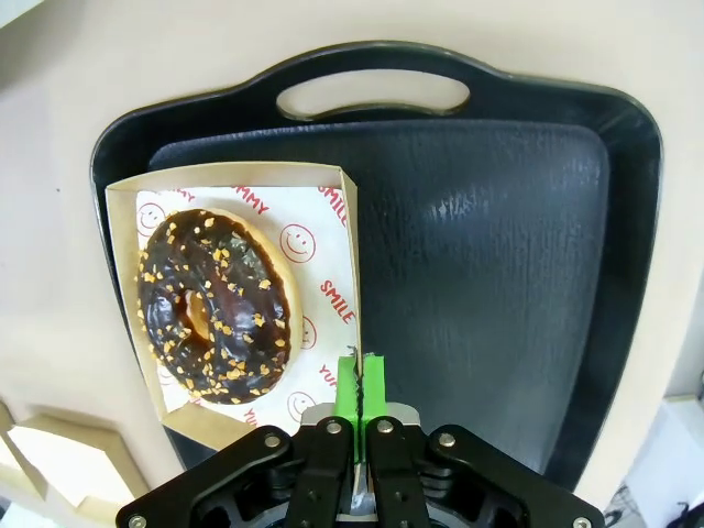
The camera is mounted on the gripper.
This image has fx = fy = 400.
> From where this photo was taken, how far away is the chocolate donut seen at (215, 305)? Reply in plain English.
The scene depth at the chocolate donut seen at (215, 305) is 16.8 cm.
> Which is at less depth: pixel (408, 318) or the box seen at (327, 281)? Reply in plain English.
Measured from the camera, the closer of pixel (408, 318) and the box seen at (327, 281) is the box seen at (327, 281).
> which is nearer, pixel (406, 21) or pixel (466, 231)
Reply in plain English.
Of pixel (406, 21) and pixel (466, 231), the one in front from the camera's view is pixel (406, 21).
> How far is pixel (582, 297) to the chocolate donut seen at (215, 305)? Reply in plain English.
As the crow flies, pixel (582, 297) to the chocolate donut seen at (215, 305) is 19.7 cm.
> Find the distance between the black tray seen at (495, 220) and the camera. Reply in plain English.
The camera is separated from the black tray seen at (495, 220) by 19.2 cm.
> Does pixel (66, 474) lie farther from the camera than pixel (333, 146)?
yep
